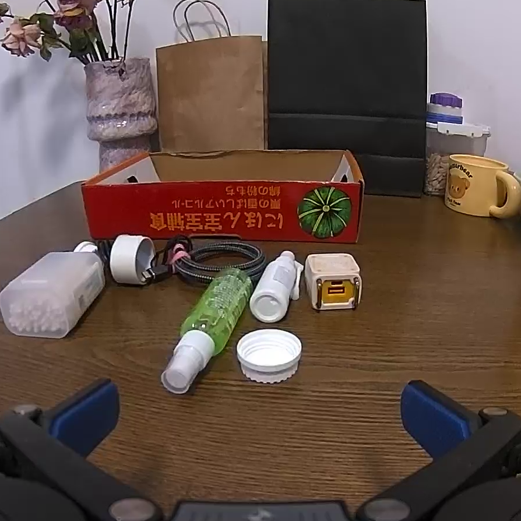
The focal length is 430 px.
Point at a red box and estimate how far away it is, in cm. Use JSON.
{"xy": [222, 213], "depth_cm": 48.6}
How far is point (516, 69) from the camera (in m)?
0.644
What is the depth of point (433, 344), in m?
0.303
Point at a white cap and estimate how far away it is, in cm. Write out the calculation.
Pixel: (268, 355)
Endpoints: (236, 356), (301, 356)
Size in the image = 301 - 236 = 65 px
True size ≈ 4.1 cm
Depth = focal length * true size / size in the image = 430 * 4.1 / 65 = 27.1 cm
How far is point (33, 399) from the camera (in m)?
0.252
